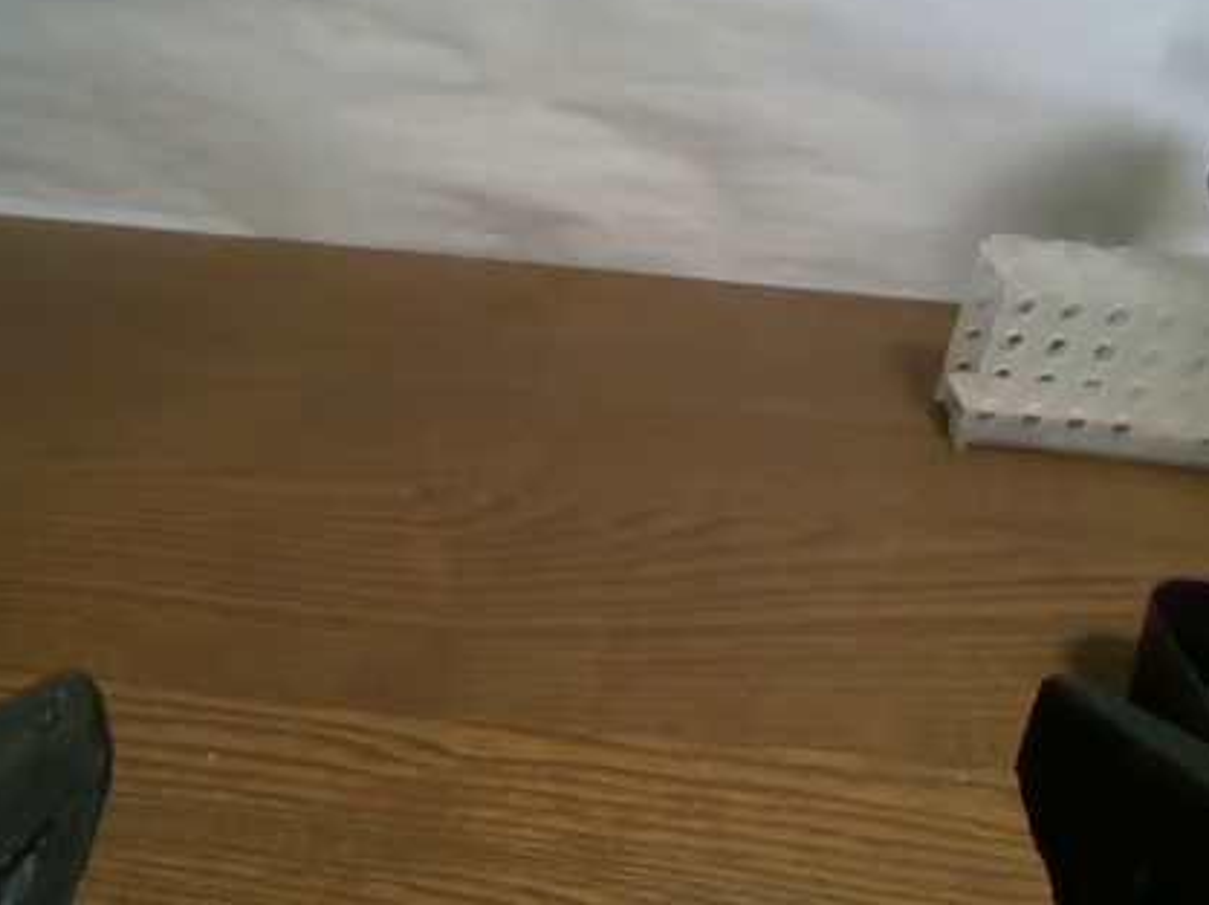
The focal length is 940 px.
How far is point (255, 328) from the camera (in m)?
0.530
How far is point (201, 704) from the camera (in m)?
0.306
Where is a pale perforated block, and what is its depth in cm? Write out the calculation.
Pixel: (1135, 354)
Edges: (1160, 461), (1182, 257)
Apparent size = √((1182 - 1160)² + (461 - 257)²) = 205 px
True size ≈ 10.1 cm
Distance = focal length · true size / apparent size = 940 · 10.1 / 205 = 46.3 cm
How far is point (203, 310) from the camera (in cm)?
54.4
